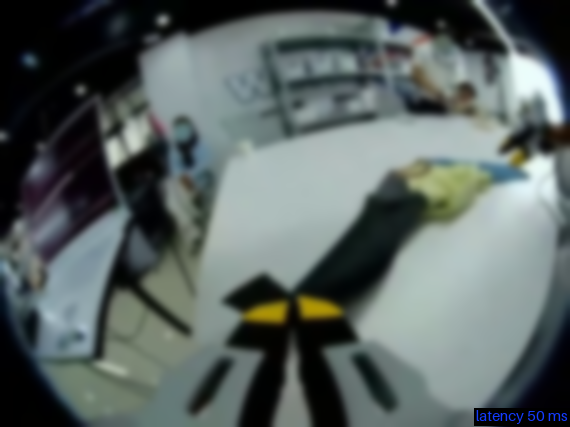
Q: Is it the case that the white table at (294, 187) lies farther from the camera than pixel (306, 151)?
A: No.
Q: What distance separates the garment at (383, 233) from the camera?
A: About 23.7 cm.
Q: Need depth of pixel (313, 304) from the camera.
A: About 10.0 cm.
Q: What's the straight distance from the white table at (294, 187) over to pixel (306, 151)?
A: About 31.4 cm.
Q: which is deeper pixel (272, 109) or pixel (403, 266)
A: Pixel (272, 109).
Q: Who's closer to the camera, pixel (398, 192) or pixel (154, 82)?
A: Pixel (398, 192).
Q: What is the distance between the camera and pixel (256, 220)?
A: About 37.8 cm.
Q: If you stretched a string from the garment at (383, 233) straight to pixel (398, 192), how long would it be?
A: About 13.5 cm.
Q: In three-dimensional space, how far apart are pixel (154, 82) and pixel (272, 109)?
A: About 177.9 cm.
